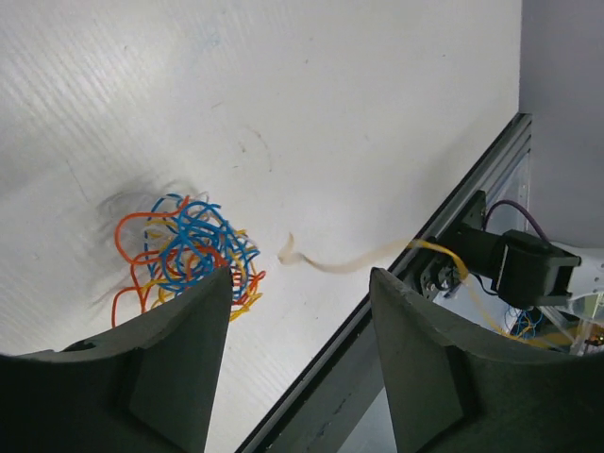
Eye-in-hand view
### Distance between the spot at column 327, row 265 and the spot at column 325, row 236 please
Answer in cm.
~3.2 cm

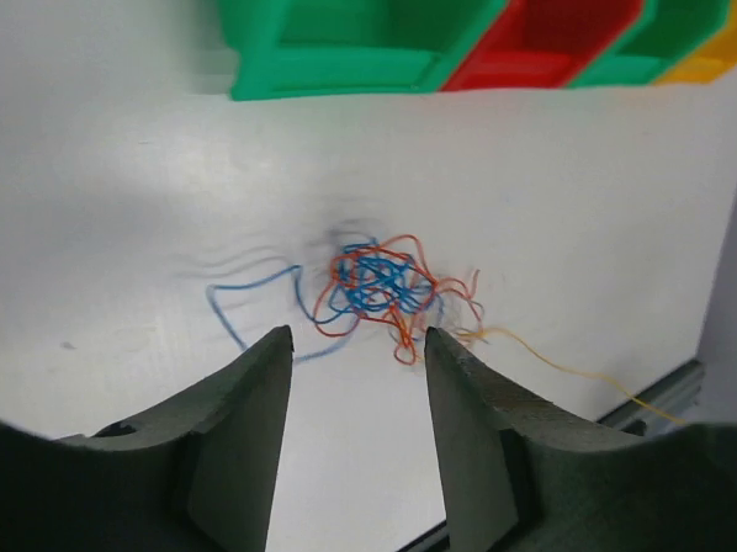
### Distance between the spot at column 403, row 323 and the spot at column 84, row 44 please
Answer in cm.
~24.9 cm

